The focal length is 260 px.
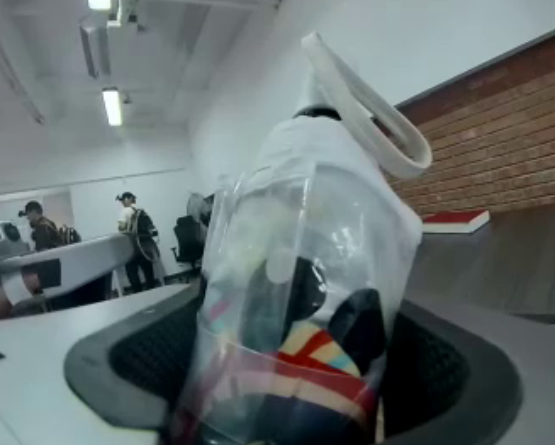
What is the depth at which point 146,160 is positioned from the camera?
476.6 centimetres

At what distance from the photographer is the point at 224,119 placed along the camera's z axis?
341.7 centimetres

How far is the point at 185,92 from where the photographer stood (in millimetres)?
3838

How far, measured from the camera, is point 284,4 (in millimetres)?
1789

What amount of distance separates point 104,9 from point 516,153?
3130 mm

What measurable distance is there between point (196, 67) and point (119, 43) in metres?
1.26

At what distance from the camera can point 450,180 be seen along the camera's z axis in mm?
1273

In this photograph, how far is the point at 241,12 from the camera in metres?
2.22

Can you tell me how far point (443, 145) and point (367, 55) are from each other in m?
0.74

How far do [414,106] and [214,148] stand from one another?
10.979 ft

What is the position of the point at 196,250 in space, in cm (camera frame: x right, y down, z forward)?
(-141.6, 51.5, 448.3)

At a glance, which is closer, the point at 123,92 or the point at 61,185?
the point at 123,92

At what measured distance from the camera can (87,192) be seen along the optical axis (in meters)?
4.25

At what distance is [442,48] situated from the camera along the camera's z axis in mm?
938

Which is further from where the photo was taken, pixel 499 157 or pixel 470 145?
pixel 470 145

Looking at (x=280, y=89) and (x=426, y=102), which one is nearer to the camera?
(x=426, y=102)

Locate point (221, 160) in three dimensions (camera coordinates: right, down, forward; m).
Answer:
(-0.879, -0.939, 3.845)
